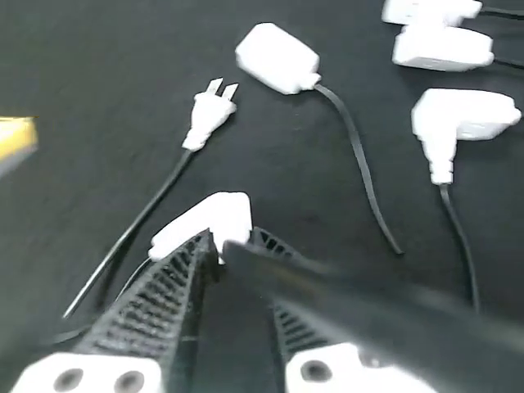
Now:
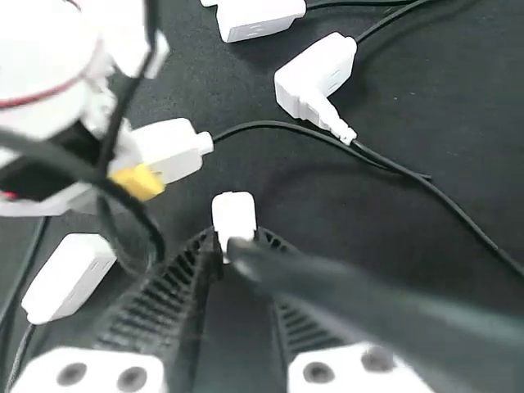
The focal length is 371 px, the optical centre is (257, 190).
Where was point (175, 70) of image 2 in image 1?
[340, 72]
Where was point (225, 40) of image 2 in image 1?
[397, 61]
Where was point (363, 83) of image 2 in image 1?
[516, 150]
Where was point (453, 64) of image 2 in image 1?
out of view
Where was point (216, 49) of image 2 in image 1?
[384, 66]
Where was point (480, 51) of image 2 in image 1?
out of view
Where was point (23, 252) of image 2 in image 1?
[156, 186]
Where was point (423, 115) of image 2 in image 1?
out of view
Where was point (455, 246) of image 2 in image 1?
out of view
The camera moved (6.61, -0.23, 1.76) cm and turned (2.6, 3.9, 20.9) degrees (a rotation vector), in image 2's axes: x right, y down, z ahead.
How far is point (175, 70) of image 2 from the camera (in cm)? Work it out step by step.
Same point in image 1: (340, 72)
Lens distortion: small
With the camera's turn undone = (340, 72) rotated by (-2.6, -3.9, -20.9) degrees = (270, 74)
Disparity in x = 270 − 175 = 95 px
Pixels from centre = 270 − 257 = 13 px
Depth = (focal length × move right − pixels from centre × move ahead) ÷ disparity = (371 × 6.61 − 13 × 1.76) ÷ 95 = (2452.31 − 22.88) ÷ 95 = 2429.43 ÷ 95 = 25.6 cm
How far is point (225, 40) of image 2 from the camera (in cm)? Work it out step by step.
Same point in image 1: (397, 61)
Lens distortion: small
With the camera's turn undone = (397, 61) rotated by (-2.6, -3.9, -20.9) degrees = (317, 46)
Disparity in x = 317 − 225 = 92 px
Pixels from centre = 317 − 257 = 60 px
Depth = (focal length × move right − pixels from centre × move ahead) ÷ disparity = (371 × 6.61 − 60 × 1.76) ÷ 92 = (2452.31 − 105.6) ÷ 92 = 2346.71 ÷ 92 = 25.5 cm
